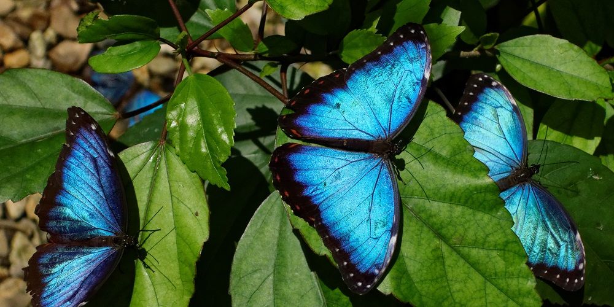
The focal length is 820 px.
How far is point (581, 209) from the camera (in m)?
0.385
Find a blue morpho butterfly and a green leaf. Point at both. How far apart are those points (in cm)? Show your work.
Blue morpho butterfly: pixel (353, 154), depth: about 37.0 cm
Green leaf: pixel (202, 126), depth: about 34.8 cm
Difference in the image plane: about 6.6 cm
Depth difference = 37.0 - 34.8 = 2.2 cm
Total distance = sqrt(difference in the image plane^2 + depth difference^2) = sqrt(6.6^2 + 2.2^2) = 7.0 cm
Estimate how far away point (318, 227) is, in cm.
34.5
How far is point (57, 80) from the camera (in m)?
0.401
